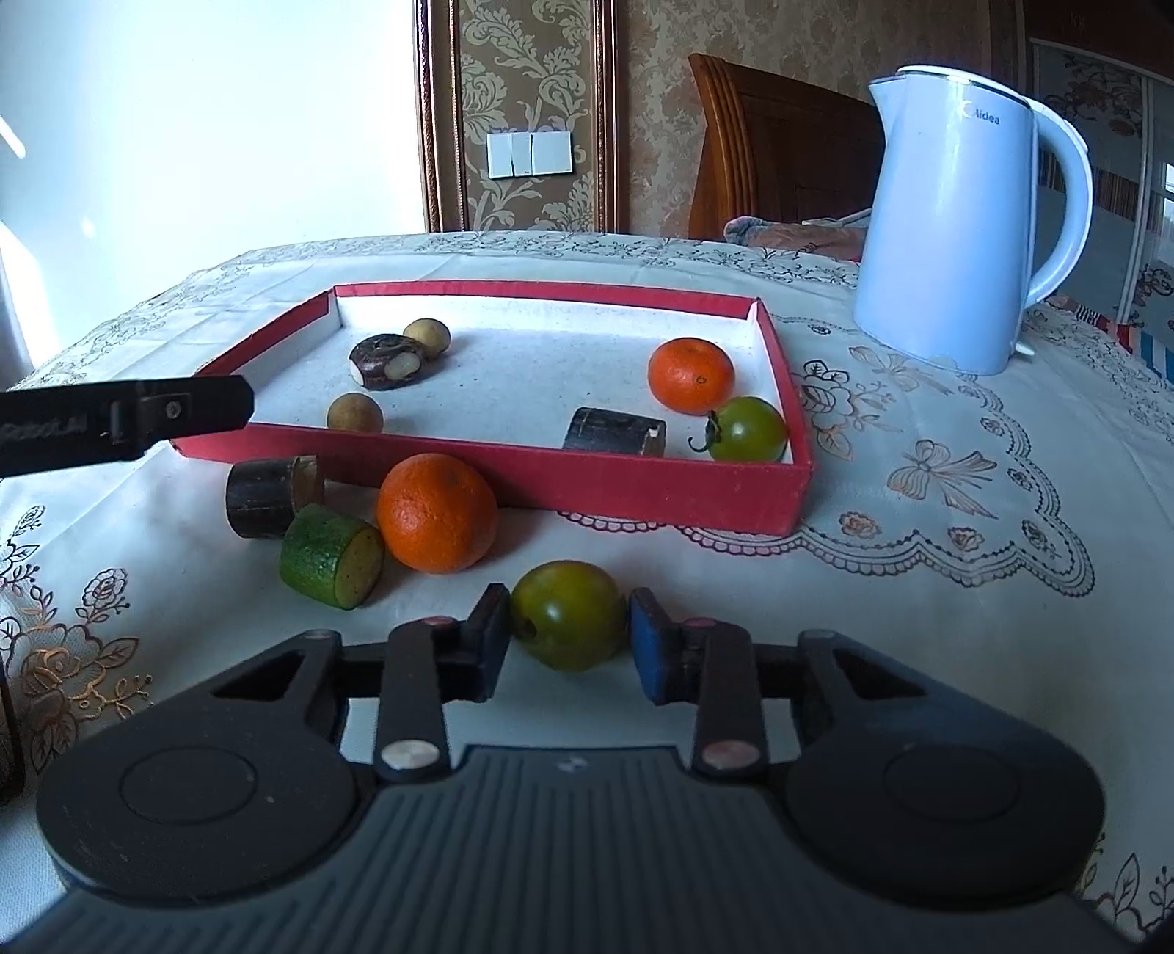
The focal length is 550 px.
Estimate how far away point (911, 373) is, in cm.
32.1
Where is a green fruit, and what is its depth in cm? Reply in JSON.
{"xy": [569, 607], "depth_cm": 12.8}
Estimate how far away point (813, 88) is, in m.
1.154
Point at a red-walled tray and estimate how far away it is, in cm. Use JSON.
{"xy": [499, 323], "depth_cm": 37.3}
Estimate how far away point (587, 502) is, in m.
0.208
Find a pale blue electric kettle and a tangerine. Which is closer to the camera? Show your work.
Pale blue electric kettle: at (947, 282), depth ≈ 31.9 cm
Tangerine: at (438, 508), depth ≈ 17.5 cm
Compare the depths: 17.5 < 31.9
Answer: tangerine
